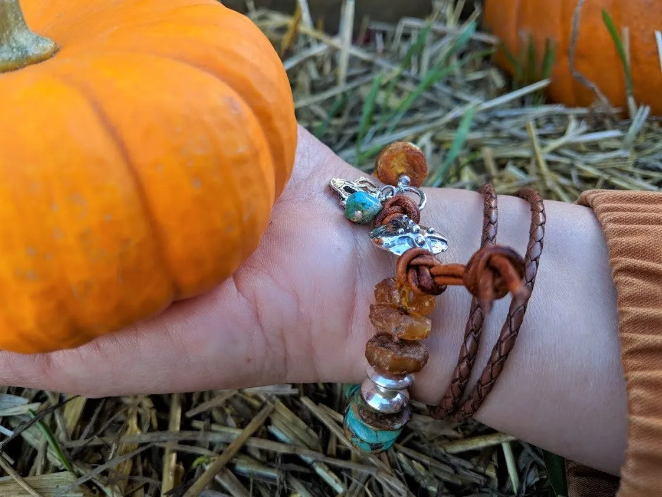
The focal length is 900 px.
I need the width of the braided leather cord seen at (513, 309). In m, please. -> My estimate is 0.004 meters.
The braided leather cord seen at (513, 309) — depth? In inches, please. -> Approximately 8.5 inches.
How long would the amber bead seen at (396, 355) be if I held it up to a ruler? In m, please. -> Approximately 0.015 meters.
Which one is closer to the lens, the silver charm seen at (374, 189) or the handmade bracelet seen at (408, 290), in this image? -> The closer one is the handmade bracelet.
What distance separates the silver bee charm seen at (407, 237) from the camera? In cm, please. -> 22.1 centimeters, roughly.
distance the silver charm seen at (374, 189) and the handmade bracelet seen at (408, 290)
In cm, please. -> Somewhere around 5.1 centimeters.
